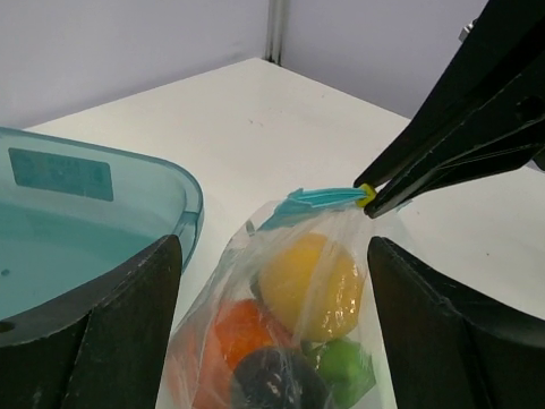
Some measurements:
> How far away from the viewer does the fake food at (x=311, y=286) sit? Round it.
The fake food at (x=311, y=286) sits about 20 centimeters away.
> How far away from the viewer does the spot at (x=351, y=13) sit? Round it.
The spot at (x=351, y=13) sits about 85 centimeters away.
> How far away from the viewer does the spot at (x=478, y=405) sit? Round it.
The spot at (x=478, y=405) sits about 7 centimeters away.
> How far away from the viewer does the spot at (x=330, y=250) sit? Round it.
The spot at (x=330, y=250) sits about 20 centimeters away.
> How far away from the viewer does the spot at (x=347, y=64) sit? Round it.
The spot at (x=347, y=64) sits about 90 centimeters away.
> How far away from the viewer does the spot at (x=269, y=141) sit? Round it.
The spot at (x=269, y=141) sits about 68 centimeters away.
